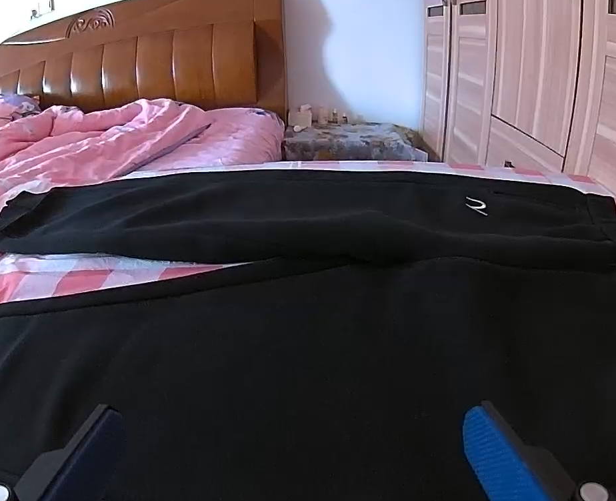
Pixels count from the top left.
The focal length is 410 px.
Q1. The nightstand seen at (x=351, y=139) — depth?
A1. I'd estimate 152.7 cm.

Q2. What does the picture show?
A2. A black garment is spread out on a checked cloth in front of a gripper, with a bed and wardrobe in the bedroom behind.

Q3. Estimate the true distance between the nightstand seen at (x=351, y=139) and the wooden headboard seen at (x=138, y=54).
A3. ~97.7 cm

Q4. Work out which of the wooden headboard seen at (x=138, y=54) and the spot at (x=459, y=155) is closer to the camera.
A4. The spot at (x=459, y=155), by the look of it.

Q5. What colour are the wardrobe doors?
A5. Pale pinkish beige

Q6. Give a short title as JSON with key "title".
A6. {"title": "Dark Clothing Laid Out in a Bedroom"}

